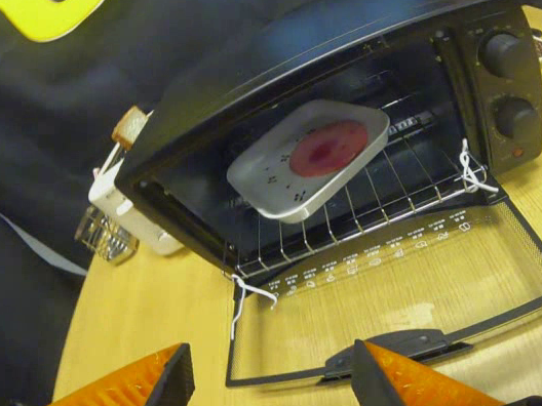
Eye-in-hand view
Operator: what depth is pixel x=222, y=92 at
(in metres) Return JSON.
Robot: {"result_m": 0.233}
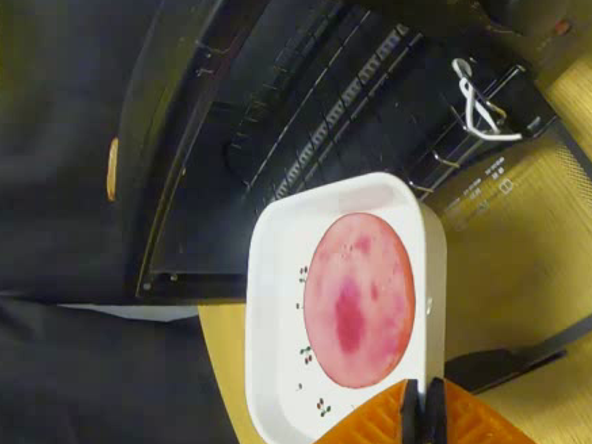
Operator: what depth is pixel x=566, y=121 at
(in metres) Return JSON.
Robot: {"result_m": 0.200}
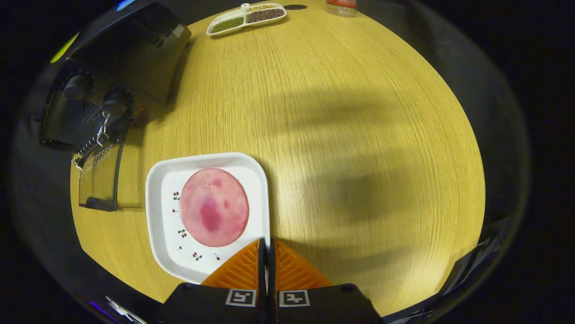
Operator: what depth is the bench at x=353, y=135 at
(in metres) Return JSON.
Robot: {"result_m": 0.137}
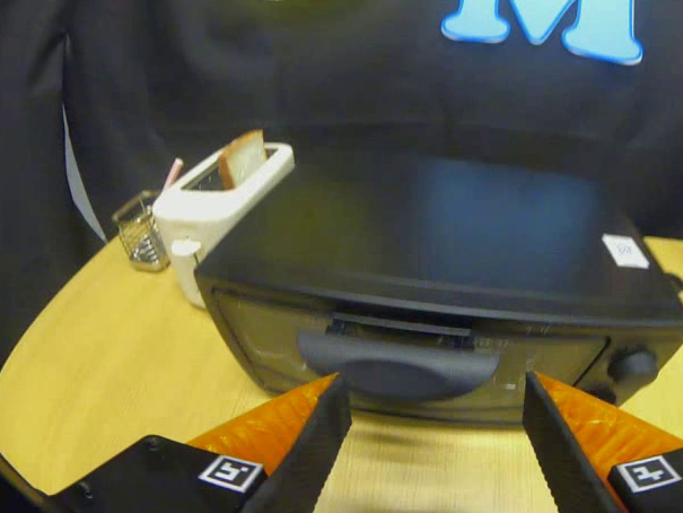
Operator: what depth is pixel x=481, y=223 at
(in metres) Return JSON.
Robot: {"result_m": 0.241}
